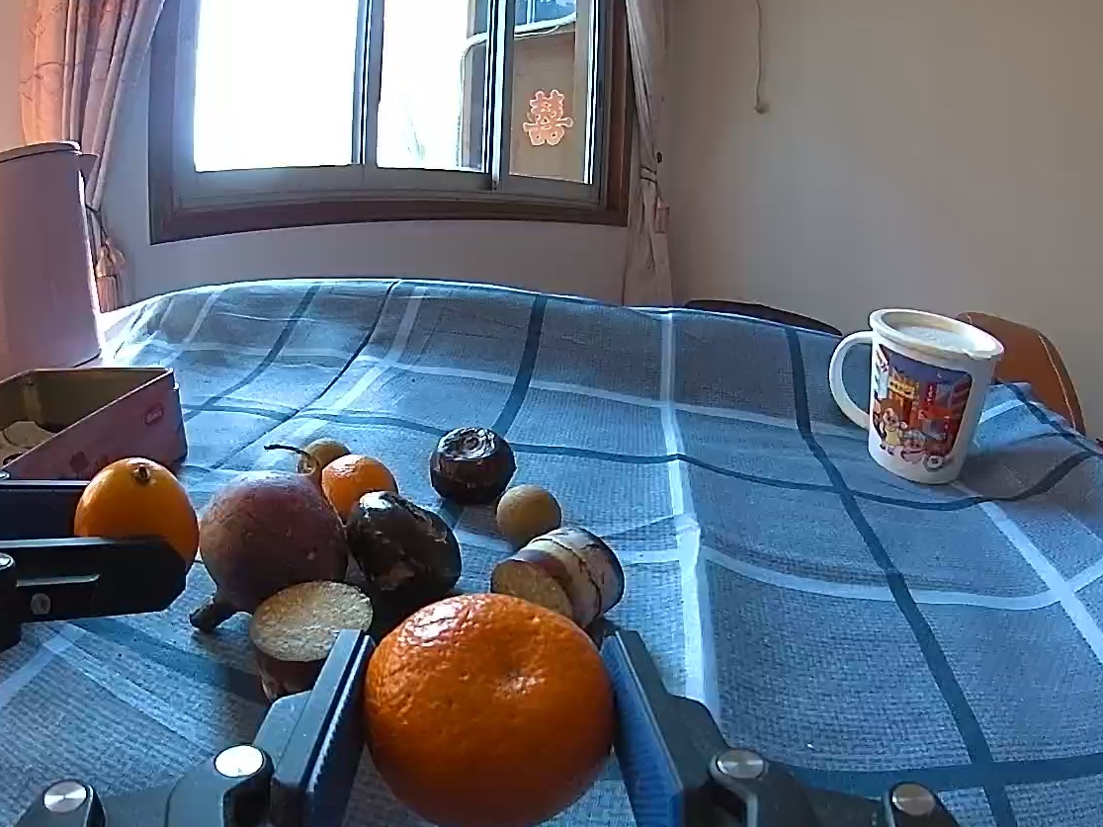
Operator: In this image, is the dark wrinkled fruit at pixel <474, 464> narrower than 7 cm? Return a boolean.
Robot: True
Operator: Between the dark wrinkled fruit at pixel <474, 464> and the pink plastic kettle at pixel <19, 202>, which is nearer the lens?
Robot: The dark wrinkled fruit.
